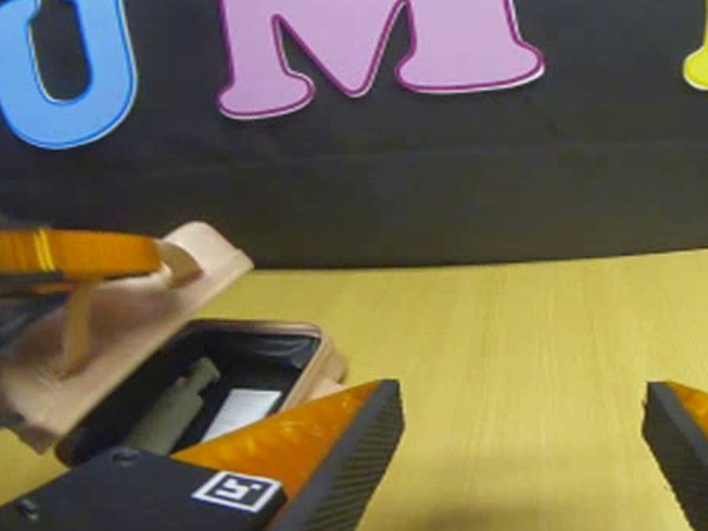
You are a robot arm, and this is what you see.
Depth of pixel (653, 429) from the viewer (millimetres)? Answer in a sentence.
Measured from the camera, pixel (653, 429) is 117 mm away.

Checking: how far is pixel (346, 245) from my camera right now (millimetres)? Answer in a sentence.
By my estimate, pixel (346, 245) is 655 mm from the camera.

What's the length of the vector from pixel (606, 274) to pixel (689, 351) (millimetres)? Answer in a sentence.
The direct distance between pixel (606, 274) and pixel (689, 351) works out to 184 mm.

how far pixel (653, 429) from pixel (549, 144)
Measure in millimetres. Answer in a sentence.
Pixel (653, 429) and pixel (549, 144) are 449 mm apart.

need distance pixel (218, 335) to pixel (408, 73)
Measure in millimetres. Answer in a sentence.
As the crow flies, pixel (218, 335) to pixel (408, 73) is 384 mm.

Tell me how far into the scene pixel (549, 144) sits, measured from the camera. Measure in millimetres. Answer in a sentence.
Pixel (549, 144) has a depth from the camera of 490 mm.

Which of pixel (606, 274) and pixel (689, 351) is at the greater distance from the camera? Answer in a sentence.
Of the two, pixel (606, 274) and pixel (689, 351), the farther is pixel (606, 274).

